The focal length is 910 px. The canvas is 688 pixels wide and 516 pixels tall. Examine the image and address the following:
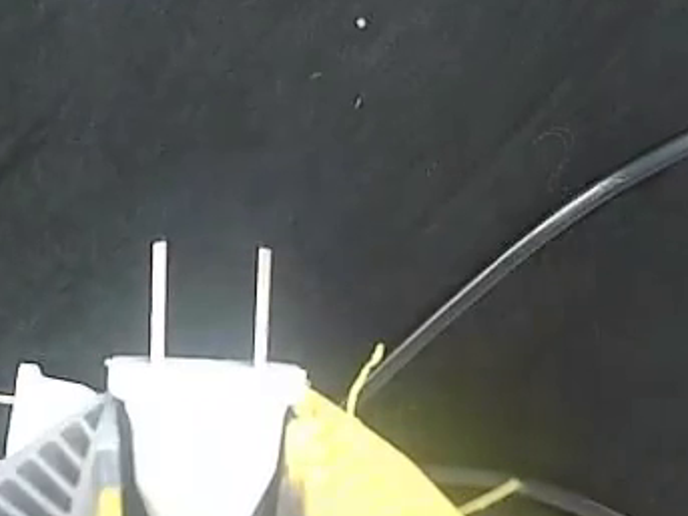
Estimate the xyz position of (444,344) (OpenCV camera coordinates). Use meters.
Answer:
(0.020, 0.017, 0.185)

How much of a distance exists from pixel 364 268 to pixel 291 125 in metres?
0.031

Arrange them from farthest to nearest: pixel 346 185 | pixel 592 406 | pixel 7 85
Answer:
pixel 592 406 → pixel 346 185 → pixel 7 85

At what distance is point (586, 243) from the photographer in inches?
7.60

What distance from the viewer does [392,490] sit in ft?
0.359

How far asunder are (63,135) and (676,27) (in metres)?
0.123

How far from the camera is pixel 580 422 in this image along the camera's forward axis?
0.196 meters

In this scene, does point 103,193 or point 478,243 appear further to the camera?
point 478,243

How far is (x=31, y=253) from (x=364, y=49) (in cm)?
7.2

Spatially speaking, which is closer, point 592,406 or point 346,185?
point 346,185

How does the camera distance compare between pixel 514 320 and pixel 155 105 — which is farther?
pixel 514 320

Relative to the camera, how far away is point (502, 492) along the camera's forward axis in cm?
19.4

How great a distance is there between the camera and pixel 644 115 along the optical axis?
0.193 meters

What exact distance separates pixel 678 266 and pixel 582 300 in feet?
0.074

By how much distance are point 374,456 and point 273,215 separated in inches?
2.58

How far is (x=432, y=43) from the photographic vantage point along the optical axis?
0.179 metres

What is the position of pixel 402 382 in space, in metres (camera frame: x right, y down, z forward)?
(0.012, 0.025, 0.184)

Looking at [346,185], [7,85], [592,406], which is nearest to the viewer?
[7,85]

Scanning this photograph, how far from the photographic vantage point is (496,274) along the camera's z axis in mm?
187

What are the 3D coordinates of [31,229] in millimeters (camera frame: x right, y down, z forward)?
(-55, -5, 158)

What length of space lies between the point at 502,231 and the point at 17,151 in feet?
0.311

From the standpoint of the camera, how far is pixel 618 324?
0.644 ft

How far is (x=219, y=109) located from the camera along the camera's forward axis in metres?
0.167
